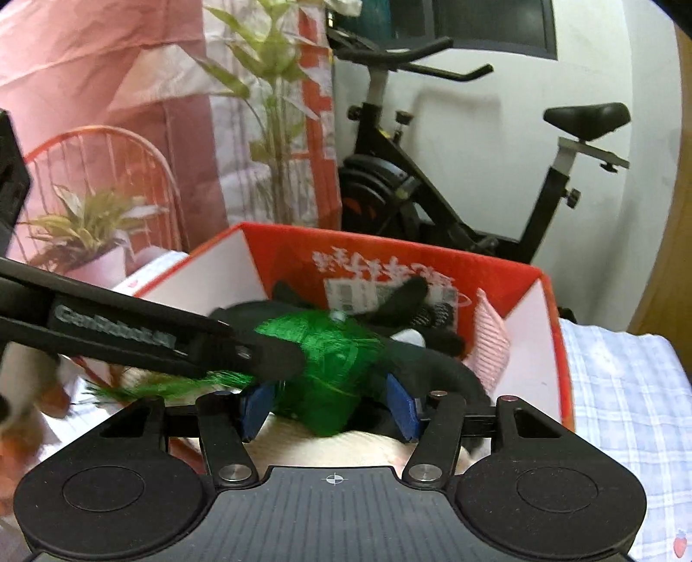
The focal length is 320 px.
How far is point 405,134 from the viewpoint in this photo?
3.559 feet

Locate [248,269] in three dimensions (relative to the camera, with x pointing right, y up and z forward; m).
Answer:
(-0.089, 0.034, 0.340)

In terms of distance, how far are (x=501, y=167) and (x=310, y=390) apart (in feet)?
3.581

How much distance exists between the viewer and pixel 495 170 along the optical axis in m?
0.937

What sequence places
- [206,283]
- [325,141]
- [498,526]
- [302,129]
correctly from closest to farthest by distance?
[498,526], [206,283], [302,129], [325,141]

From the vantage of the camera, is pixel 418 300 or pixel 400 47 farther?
pixel 400 47

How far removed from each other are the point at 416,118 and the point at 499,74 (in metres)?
0.366

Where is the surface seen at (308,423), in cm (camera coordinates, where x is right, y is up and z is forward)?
(-1.1, -5.7, 14.4)

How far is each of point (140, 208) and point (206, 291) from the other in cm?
38.7

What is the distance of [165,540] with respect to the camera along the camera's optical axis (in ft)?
0.115

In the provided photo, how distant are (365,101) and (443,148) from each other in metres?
0.349

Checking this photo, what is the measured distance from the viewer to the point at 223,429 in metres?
0.073

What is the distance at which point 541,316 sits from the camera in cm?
19.1

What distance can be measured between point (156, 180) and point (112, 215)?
4.45 inches

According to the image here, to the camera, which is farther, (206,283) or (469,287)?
(206,283)

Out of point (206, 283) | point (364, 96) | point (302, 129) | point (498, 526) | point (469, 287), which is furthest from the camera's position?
point (364, 96)

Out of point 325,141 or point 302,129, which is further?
point 325,141

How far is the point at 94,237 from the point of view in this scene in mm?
470

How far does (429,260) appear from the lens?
259 millimetres

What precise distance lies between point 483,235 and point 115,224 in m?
0.841

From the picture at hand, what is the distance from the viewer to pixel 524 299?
0.759ft

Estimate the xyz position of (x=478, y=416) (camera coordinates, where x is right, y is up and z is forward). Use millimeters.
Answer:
(44, -34, 85)

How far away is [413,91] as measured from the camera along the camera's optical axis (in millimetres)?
977
